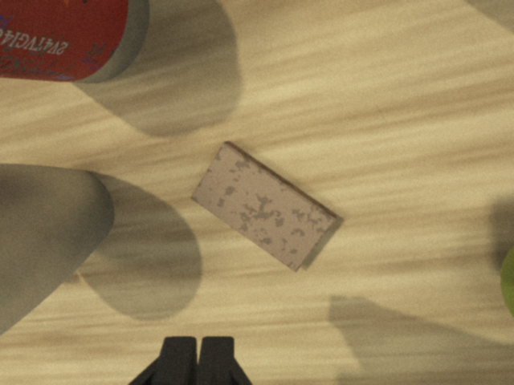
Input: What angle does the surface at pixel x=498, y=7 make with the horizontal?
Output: 0°.
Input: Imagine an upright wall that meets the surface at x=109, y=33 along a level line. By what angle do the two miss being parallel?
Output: 0°.
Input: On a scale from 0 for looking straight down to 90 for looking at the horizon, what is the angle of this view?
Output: 19°.
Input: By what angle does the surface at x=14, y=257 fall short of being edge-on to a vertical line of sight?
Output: 3°.
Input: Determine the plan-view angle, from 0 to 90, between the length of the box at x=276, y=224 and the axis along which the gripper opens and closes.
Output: 31°.
